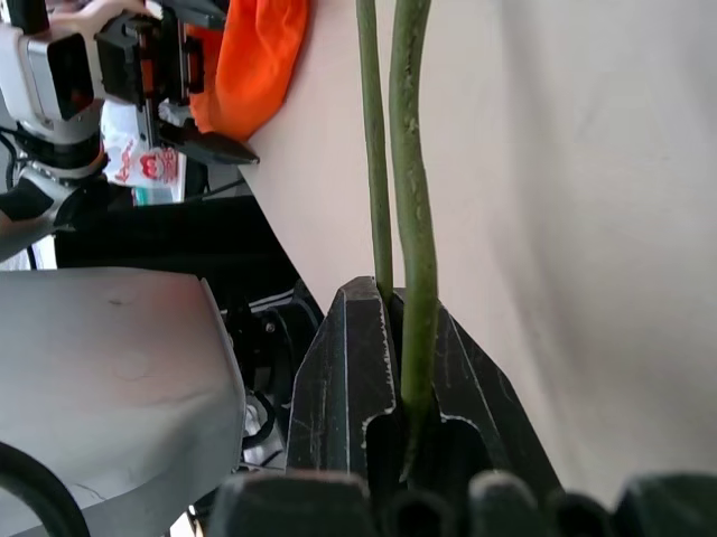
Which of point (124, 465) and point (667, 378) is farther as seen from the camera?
point (124, 465)

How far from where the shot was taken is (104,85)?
28.5 cm

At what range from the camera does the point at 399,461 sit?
0.061m

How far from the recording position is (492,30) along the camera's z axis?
134 millimetres

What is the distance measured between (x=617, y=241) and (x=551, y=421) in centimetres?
5.8

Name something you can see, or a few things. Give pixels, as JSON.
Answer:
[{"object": "wire", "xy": [406, 168]}]

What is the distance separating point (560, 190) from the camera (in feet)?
0.395

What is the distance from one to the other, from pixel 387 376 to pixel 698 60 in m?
0.093

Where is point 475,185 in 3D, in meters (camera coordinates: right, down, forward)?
(0.040, -0.026, 0.146)

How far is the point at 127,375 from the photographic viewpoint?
10.66 inches

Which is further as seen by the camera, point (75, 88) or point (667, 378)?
point (75, 88)

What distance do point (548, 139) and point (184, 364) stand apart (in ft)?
0.857

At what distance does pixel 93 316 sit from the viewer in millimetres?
294

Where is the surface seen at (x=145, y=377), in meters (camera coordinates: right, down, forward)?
(-0.133, 0.072, 0.275)

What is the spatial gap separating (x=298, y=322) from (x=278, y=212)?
120 millimetres

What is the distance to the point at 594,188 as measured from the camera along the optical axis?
0.368ft

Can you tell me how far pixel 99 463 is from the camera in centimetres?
24.1
